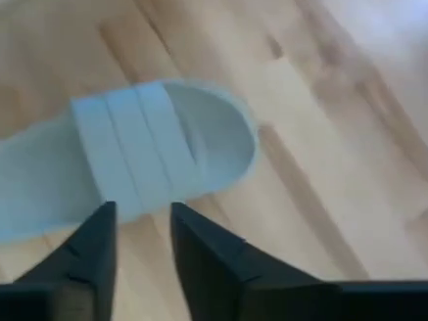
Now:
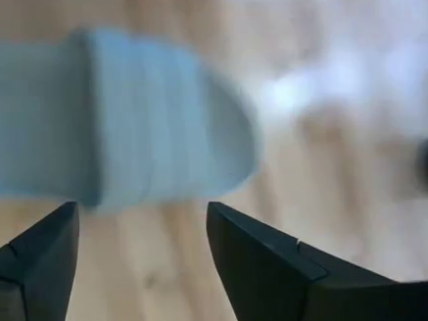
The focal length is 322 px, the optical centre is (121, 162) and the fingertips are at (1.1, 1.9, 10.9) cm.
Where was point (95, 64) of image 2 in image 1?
[78, 126]
